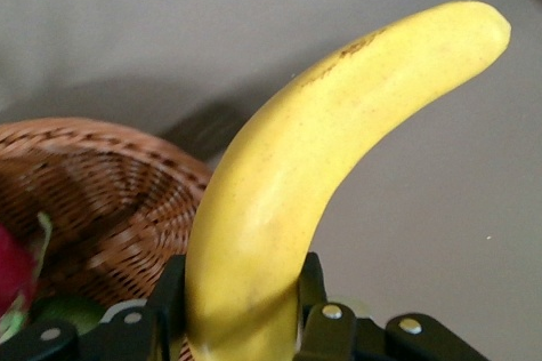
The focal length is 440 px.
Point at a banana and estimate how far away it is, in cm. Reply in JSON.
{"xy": [285, 163], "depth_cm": 13.2}
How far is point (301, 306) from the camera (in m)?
0.122
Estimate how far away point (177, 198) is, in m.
0.313
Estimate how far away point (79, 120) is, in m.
0.250
